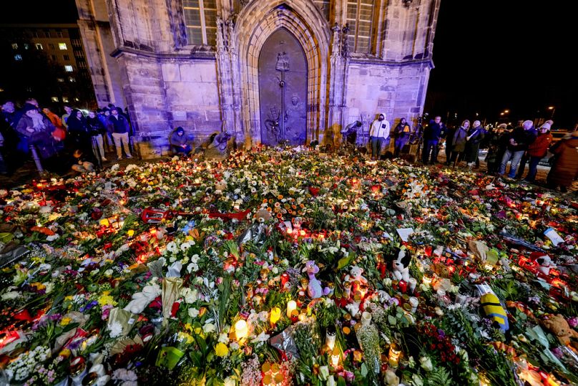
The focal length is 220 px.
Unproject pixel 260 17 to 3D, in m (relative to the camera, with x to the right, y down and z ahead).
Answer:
(-1.29, -7.98, 10.10)

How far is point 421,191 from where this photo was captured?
5.79 metres

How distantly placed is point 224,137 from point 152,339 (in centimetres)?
860

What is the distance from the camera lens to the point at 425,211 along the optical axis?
16.2 feet

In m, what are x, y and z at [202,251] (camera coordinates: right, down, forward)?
(-1.39, 0.94, 3.55)

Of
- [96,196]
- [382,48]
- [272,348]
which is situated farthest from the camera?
[382,48]

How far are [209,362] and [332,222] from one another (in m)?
2.97

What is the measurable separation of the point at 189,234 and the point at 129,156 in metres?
8.07

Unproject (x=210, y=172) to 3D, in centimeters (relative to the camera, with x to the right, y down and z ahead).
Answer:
(-257, -66, 728)

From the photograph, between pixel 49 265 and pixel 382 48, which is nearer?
pixel 49 265

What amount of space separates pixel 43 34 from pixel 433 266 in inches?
3664

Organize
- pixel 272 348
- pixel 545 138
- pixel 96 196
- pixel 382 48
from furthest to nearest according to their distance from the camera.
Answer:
pixel 382 48
pixel 545 138
pixel 96 196
pixel 272 348

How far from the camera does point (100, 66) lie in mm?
11156

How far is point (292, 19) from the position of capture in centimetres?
1056

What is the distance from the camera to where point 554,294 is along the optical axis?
2943mm

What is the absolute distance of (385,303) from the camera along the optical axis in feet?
9.06

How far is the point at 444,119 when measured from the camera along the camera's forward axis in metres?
34.6

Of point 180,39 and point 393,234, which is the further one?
point 180,39

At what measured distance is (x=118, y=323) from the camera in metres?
2.37

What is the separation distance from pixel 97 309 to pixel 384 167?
27.9ft

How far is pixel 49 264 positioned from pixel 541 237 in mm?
8267

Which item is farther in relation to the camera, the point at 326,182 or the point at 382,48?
the point at 382,48

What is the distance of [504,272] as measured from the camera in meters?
3.31
